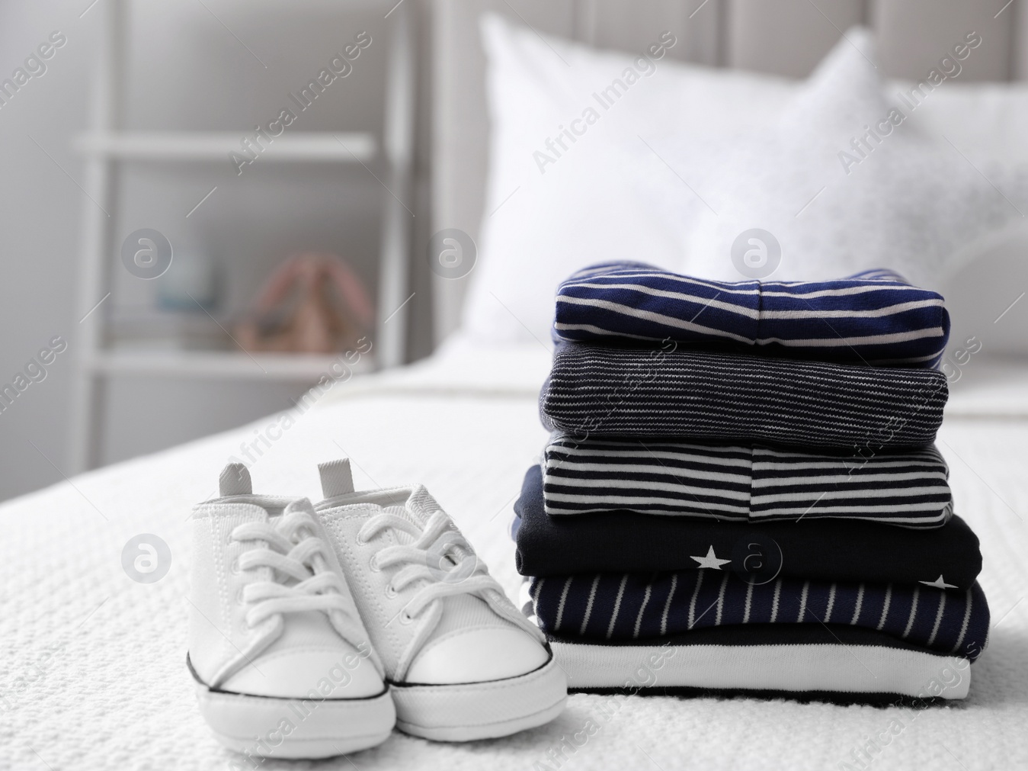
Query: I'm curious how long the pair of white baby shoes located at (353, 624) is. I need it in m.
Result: 0.159 meters.
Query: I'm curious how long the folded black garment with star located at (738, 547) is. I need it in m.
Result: 0.211 meters.
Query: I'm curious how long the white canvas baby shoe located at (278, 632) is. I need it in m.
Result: 0.121 meters.
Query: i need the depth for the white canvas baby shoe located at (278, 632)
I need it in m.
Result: 0.582 meters.
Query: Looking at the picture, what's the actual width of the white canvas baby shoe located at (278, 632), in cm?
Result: 6.9 centimeters.
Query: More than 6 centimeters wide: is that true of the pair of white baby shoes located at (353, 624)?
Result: Yes.
